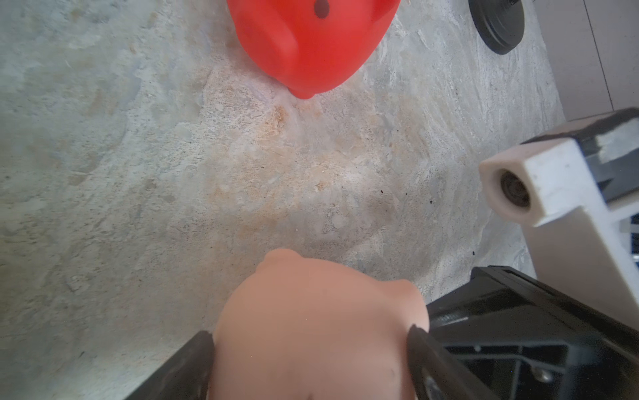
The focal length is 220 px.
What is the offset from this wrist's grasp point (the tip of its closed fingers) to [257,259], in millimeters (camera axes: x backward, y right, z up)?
(-62, -38, 17)

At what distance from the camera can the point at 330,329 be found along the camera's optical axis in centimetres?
7.8

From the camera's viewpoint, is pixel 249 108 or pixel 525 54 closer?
pixel 249 108

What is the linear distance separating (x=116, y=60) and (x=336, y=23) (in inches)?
5.13

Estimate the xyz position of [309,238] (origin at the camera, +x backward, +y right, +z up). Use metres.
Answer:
(-0.174, -0.002, -0.022)

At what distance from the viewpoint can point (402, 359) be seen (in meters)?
0.081

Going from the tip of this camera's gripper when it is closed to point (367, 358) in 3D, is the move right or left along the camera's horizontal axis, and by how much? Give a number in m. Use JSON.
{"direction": "right", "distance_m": 0.019}

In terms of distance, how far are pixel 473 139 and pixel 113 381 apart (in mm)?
388

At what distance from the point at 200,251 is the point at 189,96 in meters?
0.095

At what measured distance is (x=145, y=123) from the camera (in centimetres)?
13.6

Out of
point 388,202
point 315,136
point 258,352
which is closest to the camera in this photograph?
point 258,352

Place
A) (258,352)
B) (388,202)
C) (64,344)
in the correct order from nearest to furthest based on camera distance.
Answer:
1. (258,352)
2. (64,344)
3. (388,202)

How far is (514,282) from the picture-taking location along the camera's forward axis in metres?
0.122

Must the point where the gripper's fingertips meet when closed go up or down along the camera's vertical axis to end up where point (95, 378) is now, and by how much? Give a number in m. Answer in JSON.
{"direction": "down", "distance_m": 0.033}

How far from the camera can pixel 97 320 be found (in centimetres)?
12.0

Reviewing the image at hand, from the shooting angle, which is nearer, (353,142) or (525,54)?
(353,142)

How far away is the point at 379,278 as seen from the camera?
7.85 inches

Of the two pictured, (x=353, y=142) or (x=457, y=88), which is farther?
(x=457, y=88)

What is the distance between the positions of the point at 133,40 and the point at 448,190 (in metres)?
0.297

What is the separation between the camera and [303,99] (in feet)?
0.594

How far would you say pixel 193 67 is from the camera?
150mm

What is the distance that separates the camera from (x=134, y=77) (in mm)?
136

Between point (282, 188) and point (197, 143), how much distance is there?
63 mm

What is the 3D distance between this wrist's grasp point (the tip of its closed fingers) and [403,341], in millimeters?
37

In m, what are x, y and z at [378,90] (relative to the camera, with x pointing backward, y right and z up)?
(-0.219, 0.066, 0.108)

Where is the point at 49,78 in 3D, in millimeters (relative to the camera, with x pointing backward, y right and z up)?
(-120, -140, 66)

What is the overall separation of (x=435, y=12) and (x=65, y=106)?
1.188ft
